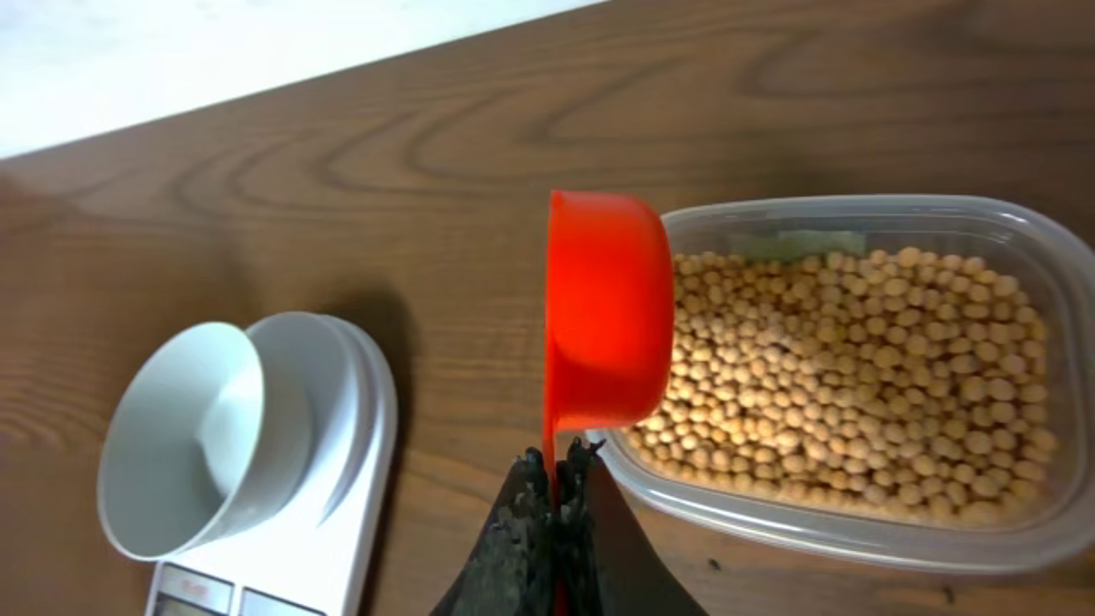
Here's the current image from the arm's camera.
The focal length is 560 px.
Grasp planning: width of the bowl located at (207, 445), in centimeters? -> I'd estimate 12 cm.
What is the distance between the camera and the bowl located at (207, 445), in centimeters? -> Looks like 33 cm.
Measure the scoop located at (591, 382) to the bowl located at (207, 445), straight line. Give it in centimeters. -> Somewhere around 32 cm.
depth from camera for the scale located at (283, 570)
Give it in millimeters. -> 300 mm, roughly.
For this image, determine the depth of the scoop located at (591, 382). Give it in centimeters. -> Maybe 10 cm.
